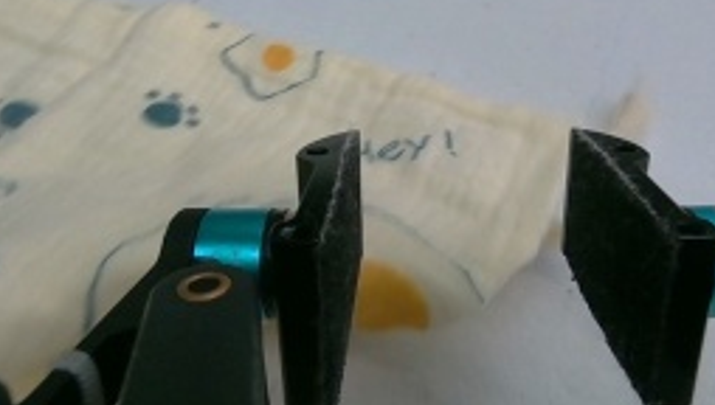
When you look at this photo, can you tell me which of the two, pixel [561, 66] or pixel [420, 310], is positioned farther away from the camera that took it? Use a full sentence. Answer: Checking pixel [561, 66] against pixel [420, 310], the farther from the camera turns out to be pixel [561, 66].
When you look at this photo, can you tell me which of the two, pixel [637, 29] or pixel [533, 364], is positioned farther away from the camera that took it? Use a full sentence. Answer: Checking pixel [637, 29] against pixel [533, 364], the farther from the camera turns out to be pixel [637, 29].
When you look at this photo, can you tell me which of the two, pixel [508, 271] or pixel [640, 203], is positioned farther away from the camera that took it? Use a full sentence. Answer: Checking pixel [508, 271] against pixel [640, 203], the farther from the camera turns out to be pixel [508, 271].
How far into the scene is pixel [15, 274], counting from the camera in centimetres? Use a full sentence. Answer: The depth of pixel [15, 274] is 15.2 cm.
what is distance between pixel [561, 66] and pixel [640, 203]
(Unit: centimetres) Use a full sentence. Answer: The distance from pixel [561, 66] to pixel [640, 203] is 12.0 cm.
